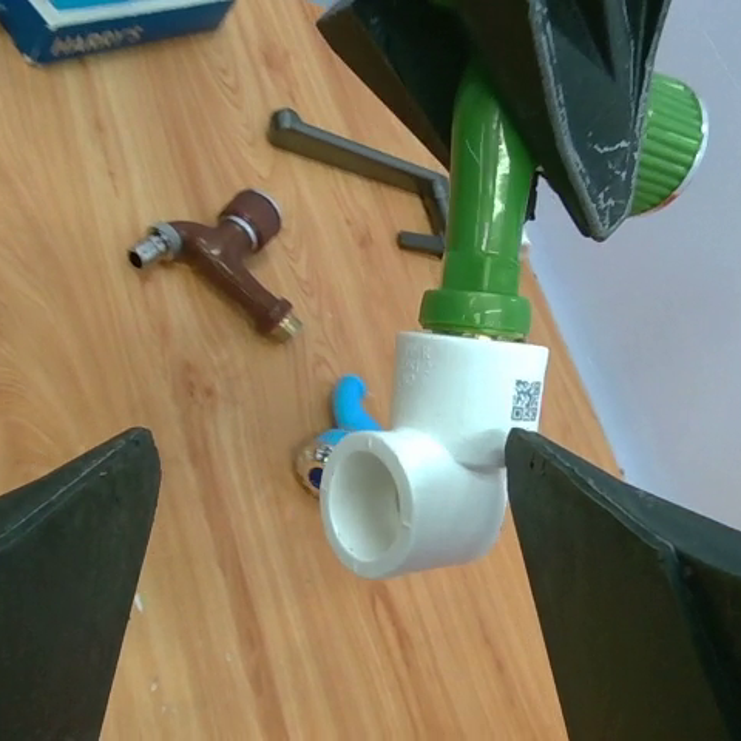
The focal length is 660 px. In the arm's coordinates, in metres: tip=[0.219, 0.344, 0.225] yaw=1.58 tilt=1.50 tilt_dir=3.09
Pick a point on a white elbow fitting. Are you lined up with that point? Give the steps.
White elbow fitting: at (414, 482)
Spot straight below the gripper: (37, 623)
Offset right in the image ≈ 0.019 m
Offset up in the image ≈ -0.008 m (as if seen from straight overhead; perspective puts the point's pixel above the landing spot)
Image right, in the arm's axes = (cos(yaw), sin(yaw)) = (cos(1.58), sin(1.58)) = (-0.009, 1.000)
Image up, in the arm's axes = (-sin(yaw), cos(yaw)) = (-1.000, -0.009)
Move = offset right × image right + offset up × image up = 0.019 × (-0.009, 1.000) + (-0.008) × (-1.000, -0.009) = (0.008, 0.019) m
Goal = tip + move = (0.219, 0.344) + (0.008, 0.019) = (0.227, 0.363) m
Distance to move = √(0.008² + 0.019²) = 0.021 m
Lined up (within 0.02 m)? 0.021 ≥ 0.02, so no
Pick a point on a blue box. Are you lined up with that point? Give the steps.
Blue box: at (59, 30)
Spot straight below the gripper: (37, 623)
Offset right in the image ≈ -0.082 m (as if seen from straight overhead; perspective puts the point's pixel right of the landing spot)
Offset up in the image ≈ 0.329 m
Image right, in the arm's axes = (cos(yaw), sin(yaw)) = (cos(1.58), sin(1.58)) = (-0.009, 1.000)
Image up, in the arm's axes = (-sin(yaw), cos(yaw)) = (-1.000, -0.009)
Move = offset right × image right + offset up × image up = -0.082 × (-0.009, 1.000) + 0.329 × (-1.000, -0.009) = (-0.328, -0.085) m
Goal = tip + move = (0.219, 0.344) + (-0.328, -0.085) = (-0.109, 0.259) m
Distance to move = √((-0.328)² + (-0.085)²) = 0.339 m
Lined up (within 0.02 m)? 0.339 ≥ 0.02, so no
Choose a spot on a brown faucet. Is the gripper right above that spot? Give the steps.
Brown faucet: at (215, 247)
Spot straight below the gripper: (37, 623)
Offset right in the image ≈ 0.043 m
Offset up in the image ≈ 0.225 m
Image right, in the arm's axes = (cos(yaw), sin(yaw)) = (cos(1.58), sin(1.58)) = (-0.009, 1.000)
Image up, in the arm's axes = (-sin(yaw), cos(yaw)) = (-1.000, -0.009)
Move = offset right × image right + offset up × image up = 0.043 × (-0.009, 1.000) + 0.225 × (-1.000, -0.009) = (-0.225, 0.041) m
Goal = tip + move = (0.219, 0.344) + (-0.225, 0.041) = (-0.006, 0.385) m
Distance to move = √((-0.225)² + 0.041²) = 0.229 m
Lined up (within 0.02 m)? 0.229 ≥ 0.02, so no
